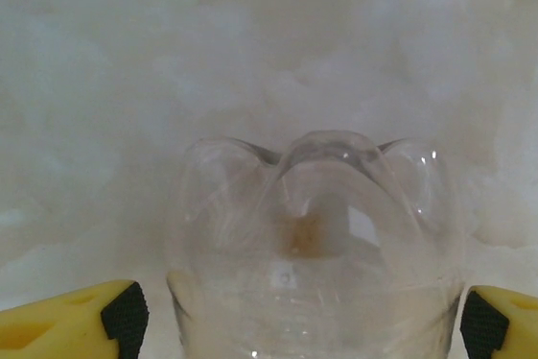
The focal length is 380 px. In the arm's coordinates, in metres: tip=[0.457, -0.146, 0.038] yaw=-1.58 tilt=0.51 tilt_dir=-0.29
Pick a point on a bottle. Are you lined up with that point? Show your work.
Bottle: pixel (314, 278)
Spot straight below the gripper: (294, 283)
Gap right in the picture ≈ 0.006 m
Gap up in the picture ≈ 0.001 m
Picture right, in the arm's axes = (cos(yaw), sin(yaw)) = (cos(-1.58), sin(-1.58)) = (-0.009, -1.000)
Picture up, in the arm's axes = (-sin(yaw), cos(yaw)) = (1.000, -0.009)
Move = gap right × picture right + gap up × picture up = 0.006 × (-0.009, -1.000) + 0.001 × (1.000, -0.009) = (0.001, -0.006) m
Target = tip + move = (0.457, -0.146) + (0.001, -0.006) = (0.458, -0.152) m
Distance to move = √(0.001² + (-0.006)²) = 0.006 m
Lined up (within 0.02 m)? 0.006 < 0.02, so yes
